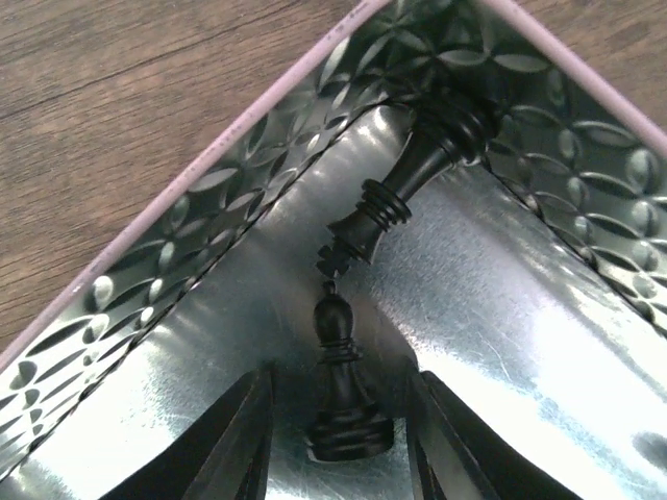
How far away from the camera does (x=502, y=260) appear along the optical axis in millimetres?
101

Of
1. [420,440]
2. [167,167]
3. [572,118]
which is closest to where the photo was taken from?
[572,118]

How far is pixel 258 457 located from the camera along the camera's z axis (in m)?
0.088

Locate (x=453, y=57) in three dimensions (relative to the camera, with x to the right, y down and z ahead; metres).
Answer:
(0.022, -0.034, 0.071)

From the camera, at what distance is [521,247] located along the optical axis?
0.331ft

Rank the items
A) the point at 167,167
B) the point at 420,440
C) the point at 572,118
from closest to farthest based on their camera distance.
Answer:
1. the point at 572,118
2. the point at 420,440
3. the point at 167,167

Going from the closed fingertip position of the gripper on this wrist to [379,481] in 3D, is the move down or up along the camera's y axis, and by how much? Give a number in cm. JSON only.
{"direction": "down", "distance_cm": 2.3}

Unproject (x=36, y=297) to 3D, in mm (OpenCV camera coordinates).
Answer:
(-77, 12, 106)

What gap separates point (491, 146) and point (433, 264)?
3.1cm

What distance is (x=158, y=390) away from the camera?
0.102 meters

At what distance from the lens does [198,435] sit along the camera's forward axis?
64 millimetres

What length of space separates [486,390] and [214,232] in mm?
75

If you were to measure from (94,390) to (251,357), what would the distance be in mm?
41

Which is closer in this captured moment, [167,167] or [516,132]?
[516,132]

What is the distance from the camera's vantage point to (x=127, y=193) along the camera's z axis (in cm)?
10.6

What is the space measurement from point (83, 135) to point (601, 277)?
5.44 inches

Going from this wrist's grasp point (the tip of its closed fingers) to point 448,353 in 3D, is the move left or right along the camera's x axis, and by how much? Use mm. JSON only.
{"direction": "right", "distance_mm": 28}

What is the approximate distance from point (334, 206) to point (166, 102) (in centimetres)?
5.3

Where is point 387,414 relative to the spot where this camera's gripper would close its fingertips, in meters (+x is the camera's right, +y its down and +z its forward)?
(0.012, 0.006, 0.005)

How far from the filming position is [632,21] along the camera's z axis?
0.343 feet

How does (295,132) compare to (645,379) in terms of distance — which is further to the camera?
(645,379)

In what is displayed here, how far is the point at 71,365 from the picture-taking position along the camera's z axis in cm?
7.6

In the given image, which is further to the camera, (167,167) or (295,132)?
(167,167)

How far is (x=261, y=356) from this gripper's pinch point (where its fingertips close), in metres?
0.022

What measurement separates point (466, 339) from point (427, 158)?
4.6cm

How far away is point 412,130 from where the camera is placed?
89 millimetres

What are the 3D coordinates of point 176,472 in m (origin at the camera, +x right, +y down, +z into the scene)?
(-0.021, 0.030, 0.055)
